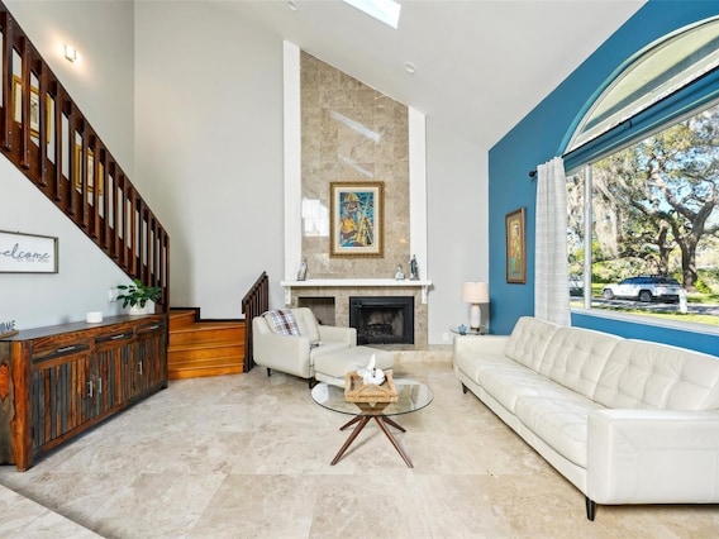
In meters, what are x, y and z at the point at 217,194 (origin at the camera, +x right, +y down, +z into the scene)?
(-2.22, -1.17, 5.99)

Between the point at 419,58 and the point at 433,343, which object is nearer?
the point at 419,58

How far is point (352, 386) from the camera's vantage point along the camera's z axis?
280cm

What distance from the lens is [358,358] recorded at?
3993 millimetres

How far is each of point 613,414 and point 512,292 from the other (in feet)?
10.6

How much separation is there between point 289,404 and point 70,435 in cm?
169

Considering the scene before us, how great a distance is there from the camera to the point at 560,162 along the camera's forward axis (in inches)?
144

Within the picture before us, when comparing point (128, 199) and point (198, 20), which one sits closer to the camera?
point (128, 199)

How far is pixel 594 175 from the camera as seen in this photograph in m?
3.59

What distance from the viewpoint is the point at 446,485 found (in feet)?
7.42

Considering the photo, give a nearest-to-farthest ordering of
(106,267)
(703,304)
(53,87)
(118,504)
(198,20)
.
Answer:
1. (118,504)
2. (703,304)
3. (53,87)
4. (106,267)
5. (198,20)

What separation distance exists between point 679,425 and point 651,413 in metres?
0.11

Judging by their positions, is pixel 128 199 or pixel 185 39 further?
pixel 185 39

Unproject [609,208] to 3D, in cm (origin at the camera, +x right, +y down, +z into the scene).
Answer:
(216, -53, 339)

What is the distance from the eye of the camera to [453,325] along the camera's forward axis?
19.5ft

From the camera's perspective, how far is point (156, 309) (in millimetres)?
4678

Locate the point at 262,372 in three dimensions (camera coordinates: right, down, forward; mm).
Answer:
(-1215, 1292, 4839)

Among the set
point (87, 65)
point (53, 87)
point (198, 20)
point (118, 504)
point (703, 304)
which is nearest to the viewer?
point (118, 504)

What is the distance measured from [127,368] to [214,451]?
1.36 metres

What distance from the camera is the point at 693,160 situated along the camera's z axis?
254 centimetres

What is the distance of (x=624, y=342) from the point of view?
2.67 m

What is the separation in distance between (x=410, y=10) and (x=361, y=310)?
3.84 m

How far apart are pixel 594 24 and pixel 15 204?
461 cm
